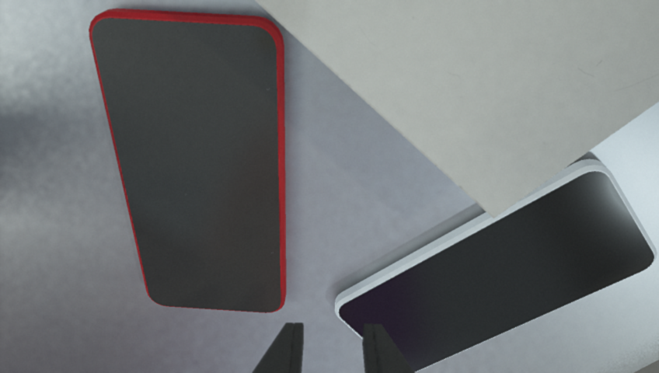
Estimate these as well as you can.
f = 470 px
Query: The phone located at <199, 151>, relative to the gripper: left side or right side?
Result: left
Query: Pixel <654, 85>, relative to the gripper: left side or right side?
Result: right
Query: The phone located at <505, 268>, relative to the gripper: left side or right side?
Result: right
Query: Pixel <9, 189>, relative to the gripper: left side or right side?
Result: left
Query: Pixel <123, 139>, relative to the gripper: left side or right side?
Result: left
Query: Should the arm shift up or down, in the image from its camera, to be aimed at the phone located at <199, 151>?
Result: up
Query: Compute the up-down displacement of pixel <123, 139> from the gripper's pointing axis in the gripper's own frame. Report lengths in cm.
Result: up 1.9 cm
